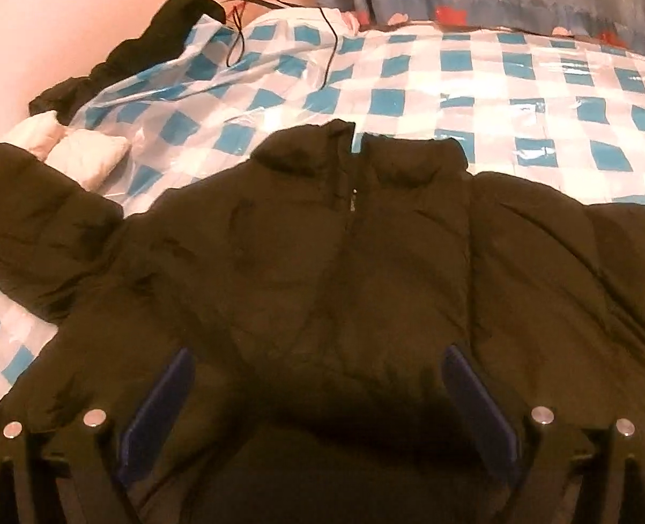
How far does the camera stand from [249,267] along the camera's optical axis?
0.848 feet

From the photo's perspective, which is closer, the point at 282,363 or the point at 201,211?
the point at 282,363

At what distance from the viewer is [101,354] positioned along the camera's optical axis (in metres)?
0.219

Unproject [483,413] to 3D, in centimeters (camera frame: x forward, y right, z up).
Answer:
(7.8, 4.6, -4.3)

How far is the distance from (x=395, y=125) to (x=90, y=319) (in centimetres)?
46.7

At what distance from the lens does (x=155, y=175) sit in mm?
488

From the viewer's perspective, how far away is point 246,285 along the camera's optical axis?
24.3 centimetres

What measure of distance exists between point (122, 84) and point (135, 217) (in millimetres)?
376

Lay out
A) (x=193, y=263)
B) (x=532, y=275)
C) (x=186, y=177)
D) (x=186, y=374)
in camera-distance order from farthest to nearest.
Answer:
(x=186, y=177) > (x=193, y=263) > (x=532, y=275) > (x=186, y=374)

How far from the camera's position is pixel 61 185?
1.058 ft

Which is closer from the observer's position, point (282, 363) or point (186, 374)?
point (186, 374)

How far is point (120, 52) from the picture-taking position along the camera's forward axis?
1.749 feet

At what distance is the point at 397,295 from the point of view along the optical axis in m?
0.207

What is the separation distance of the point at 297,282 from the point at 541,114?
44.0 cm

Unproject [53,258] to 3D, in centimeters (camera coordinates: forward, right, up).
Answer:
(29.6, -31.7, 0.3)

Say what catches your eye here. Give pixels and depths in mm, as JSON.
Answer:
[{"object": "black puffer jacket", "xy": [344, 275], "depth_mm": 233}, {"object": "blue-checked sheet", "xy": [531, 88], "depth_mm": 408}]

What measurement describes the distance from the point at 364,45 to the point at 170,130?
438 mm

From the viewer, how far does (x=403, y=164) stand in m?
0.311
